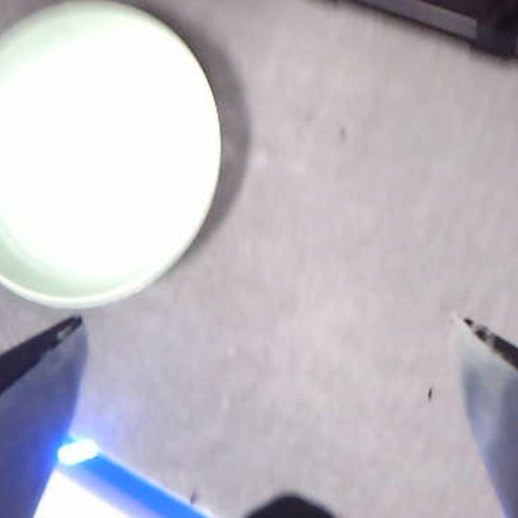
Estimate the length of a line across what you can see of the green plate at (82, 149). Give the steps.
Actual span: about 21.6 cm
Opposite edges: (83, 0), (83, 307)
Span in the image = 307 - 0 = 307 px
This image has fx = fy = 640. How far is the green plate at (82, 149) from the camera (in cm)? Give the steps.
Depth = focal length * actual span / span in the image = 640 * 21.6 / 307 = 45.0 cm
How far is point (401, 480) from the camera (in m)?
0.37
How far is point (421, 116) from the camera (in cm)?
39.0
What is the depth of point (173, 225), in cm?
42.5
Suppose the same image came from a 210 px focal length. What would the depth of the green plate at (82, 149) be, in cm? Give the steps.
Depth = focal length * actual span / span in the image = 210 * 21.6 / 307 = 14.8 cm
